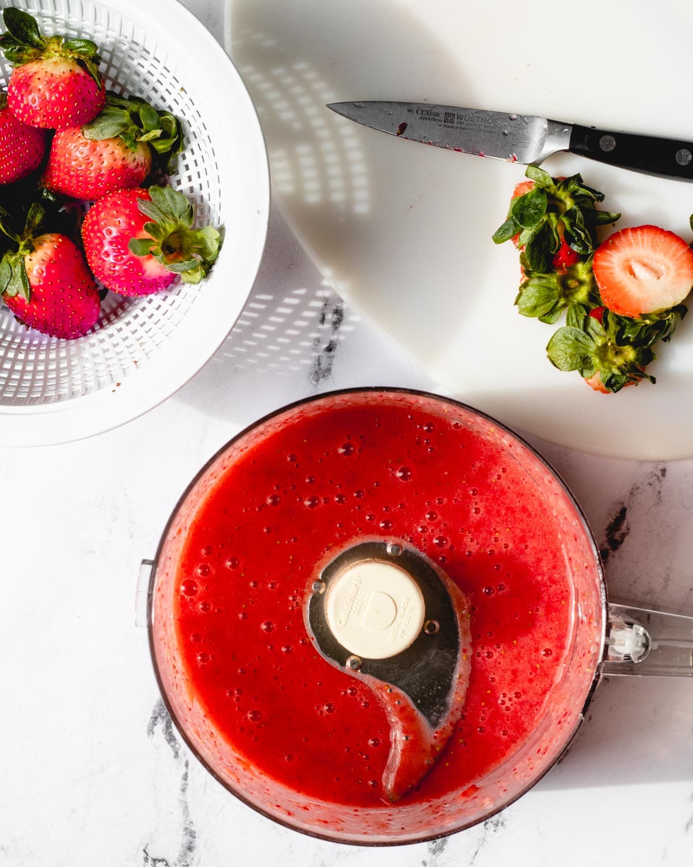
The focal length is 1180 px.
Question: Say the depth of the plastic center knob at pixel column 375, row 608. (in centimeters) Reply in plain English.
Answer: The distance from the camera to the plastic center knob at pixel column 375, row 608 is 46.1cm.

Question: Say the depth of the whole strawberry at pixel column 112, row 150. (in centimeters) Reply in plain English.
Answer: The distance from the camera to the whole strawberry at pixel column 112, row 150 is 45.4cm.

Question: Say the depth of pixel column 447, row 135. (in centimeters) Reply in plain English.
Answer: The distance from the camera to pixel column 447, row 135 is 48.6cm.

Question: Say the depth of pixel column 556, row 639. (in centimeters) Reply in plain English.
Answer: The distance from the camera to pixel column 556, row 639 is 46.6cm.

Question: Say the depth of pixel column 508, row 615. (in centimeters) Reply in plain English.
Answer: The distance from the camera to pixel column 508, row 615 is 46.6cm.

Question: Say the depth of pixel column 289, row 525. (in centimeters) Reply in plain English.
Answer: The distance from the camera to pixel column 289, row 525 is 46.3cm.

